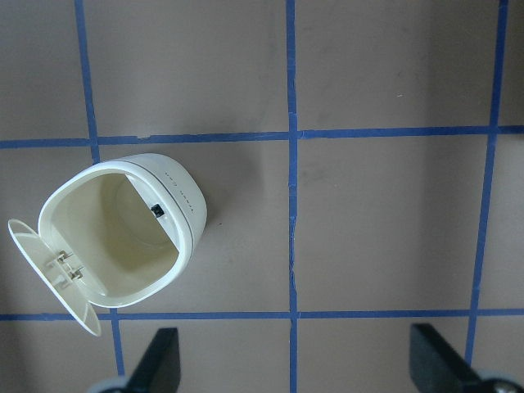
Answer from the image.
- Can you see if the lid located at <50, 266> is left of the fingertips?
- yep
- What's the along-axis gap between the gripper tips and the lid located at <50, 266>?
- Around 17.5 cm to go.
